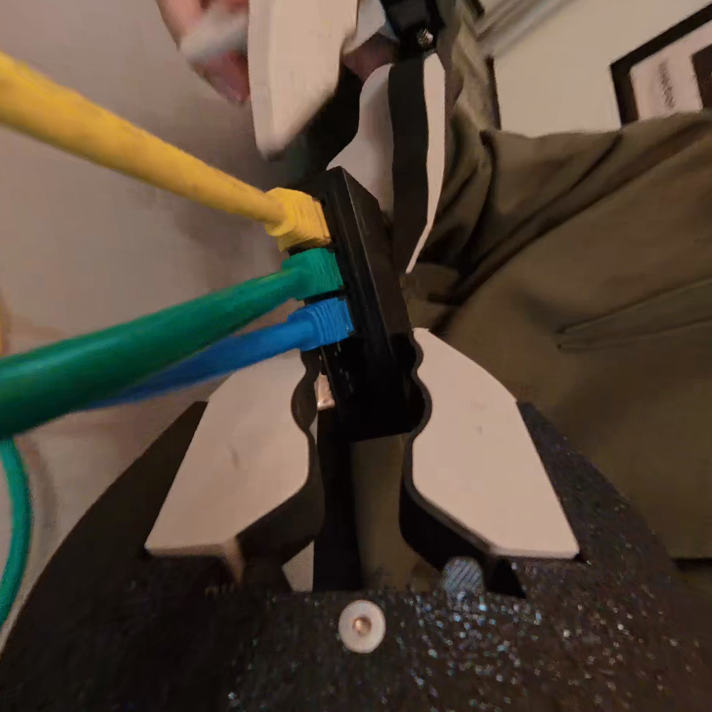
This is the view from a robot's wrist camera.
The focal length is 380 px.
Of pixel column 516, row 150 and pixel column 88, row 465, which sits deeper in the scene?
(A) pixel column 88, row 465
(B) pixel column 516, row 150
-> B
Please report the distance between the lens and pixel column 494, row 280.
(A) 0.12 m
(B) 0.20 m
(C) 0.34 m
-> C
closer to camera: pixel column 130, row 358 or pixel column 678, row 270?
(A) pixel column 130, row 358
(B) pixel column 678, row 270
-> A
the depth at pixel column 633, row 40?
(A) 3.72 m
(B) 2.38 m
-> B
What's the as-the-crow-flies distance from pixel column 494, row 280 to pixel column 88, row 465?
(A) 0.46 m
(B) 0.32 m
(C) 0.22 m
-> B
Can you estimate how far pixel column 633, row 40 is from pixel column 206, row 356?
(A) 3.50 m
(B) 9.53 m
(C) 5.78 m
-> A
